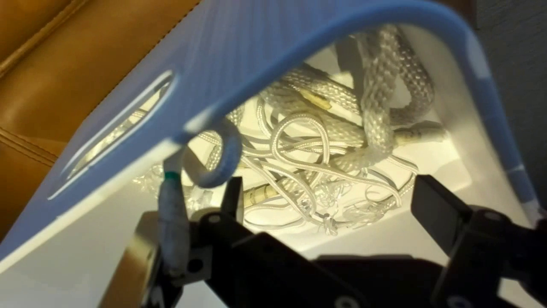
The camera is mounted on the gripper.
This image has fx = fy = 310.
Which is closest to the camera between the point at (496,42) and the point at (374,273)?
The point at (374,273)
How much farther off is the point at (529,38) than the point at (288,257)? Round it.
104 cm
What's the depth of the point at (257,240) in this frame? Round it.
10 cm
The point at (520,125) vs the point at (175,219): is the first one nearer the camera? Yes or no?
No
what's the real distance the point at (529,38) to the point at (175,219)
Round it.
147 cm
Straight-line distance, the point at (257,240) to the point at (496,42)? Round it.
138 cm
